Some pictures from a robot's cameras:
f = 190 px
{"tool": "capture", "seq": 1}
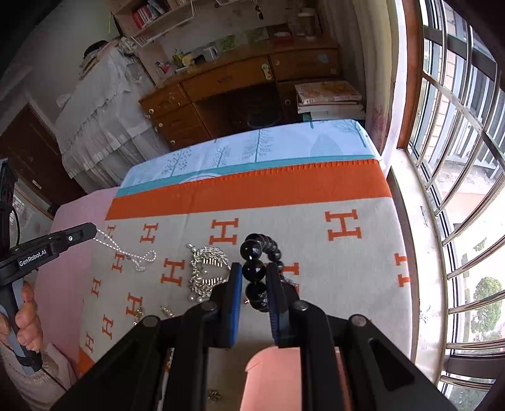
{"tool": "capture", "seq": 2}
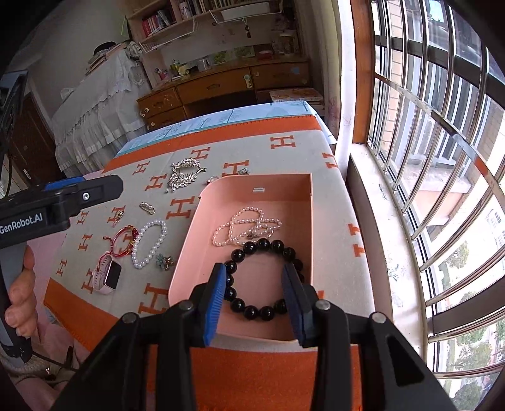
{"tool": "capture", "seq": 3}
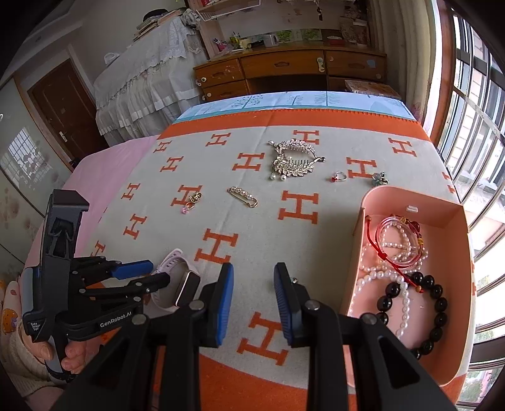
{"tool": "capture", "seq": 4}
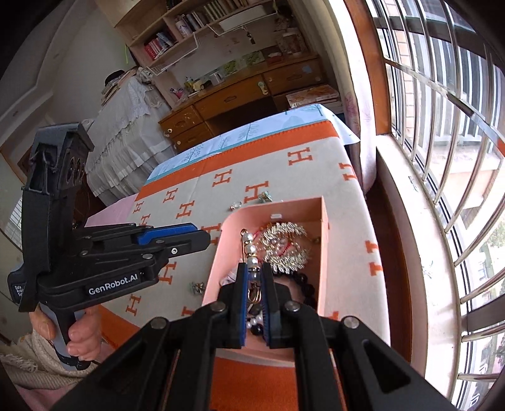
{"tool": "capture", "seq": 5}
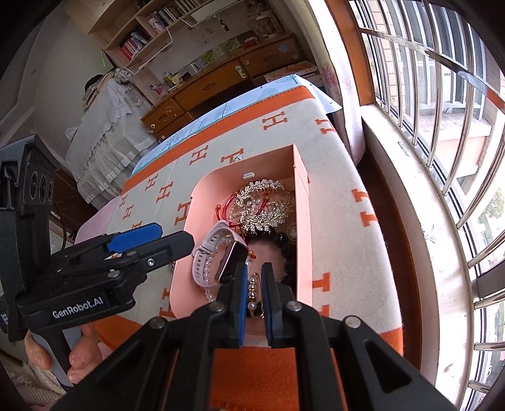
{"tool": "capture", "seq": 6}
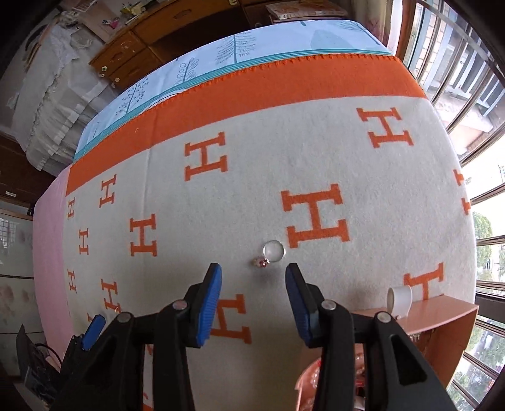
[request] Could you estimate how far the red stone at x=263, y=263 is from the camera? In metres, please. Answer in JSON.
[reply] {"value_m": 0.142}
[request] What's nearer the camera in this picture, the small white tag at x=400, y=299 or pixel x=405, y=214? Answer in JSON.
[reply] {"value": "small white tag at x=400, y=299"}
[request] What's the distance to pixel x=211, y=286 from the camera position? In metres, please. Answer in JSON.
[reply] {"value_m": 0.090}
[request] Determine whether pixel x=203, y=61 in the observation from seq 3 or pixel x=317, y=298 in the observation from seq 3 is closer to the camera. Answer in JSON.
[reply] {"value": "pixel x=317, y=298 in the observation from seq 3"}
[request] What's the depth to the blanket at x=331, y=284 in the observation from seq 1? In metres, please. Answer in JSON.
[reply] {"value_m": 0.208}
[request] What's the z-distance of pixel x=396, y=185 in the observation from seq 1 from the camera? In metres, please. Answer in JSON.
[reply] {"value_m": 0.608}
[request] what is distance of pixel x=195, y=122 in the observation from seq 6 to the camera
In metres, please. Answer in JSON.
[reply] {"value_m": 0.187}
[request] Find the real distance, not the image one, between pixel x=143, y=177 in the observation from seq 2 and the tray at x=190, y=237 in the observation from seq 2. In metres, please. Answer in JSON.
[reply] {"value_m": 0.284}
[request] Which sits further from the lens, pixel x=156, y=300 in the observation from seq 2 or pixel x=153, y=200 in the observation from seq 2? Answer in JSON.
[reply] {"value": "pixel x=153, y=200 in the observation from seq 2"}
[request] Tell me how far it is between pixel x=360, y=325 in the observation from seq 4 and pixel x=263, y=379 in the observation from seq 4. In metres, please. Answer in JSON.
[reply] {"value_m": 0.166}
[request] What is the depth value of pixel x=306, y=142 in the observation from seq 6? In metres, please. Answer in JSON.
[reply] {"value_m": 0.148}
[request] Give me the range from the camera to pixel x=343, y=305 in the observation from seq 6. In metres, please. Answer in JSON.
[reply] {"value_m": 0.121}
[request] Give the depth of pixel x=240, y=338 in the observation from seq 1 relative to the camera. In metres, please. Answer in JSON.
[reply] {"value_m": 0.207}
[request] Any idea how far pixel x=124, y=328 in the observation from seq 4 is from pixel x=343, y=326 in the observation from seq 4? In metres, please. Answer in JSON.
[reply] {"value_m": 0.414}
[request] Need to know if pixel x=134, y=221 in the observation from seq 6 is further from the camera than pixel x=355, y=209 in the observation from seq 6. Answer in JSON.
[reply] {"value": true}
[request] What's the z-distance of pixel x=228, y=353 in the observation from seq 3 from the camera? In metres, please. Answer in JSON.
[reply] {"value_m": 0.151}
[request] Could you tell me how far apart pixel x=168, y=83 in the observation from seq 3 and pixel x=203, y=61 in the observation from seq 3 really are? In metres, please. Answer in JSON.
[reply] {"value_m": 0.342}
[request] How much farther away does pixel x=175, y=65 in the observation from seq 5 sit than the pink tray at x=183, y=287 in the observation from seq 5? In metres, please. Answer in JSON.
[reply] {"value_m": 0.992}
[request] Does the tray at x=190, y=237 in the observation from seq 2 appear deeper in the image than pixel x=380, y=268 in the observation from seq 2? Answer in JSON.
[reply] {"value": false}
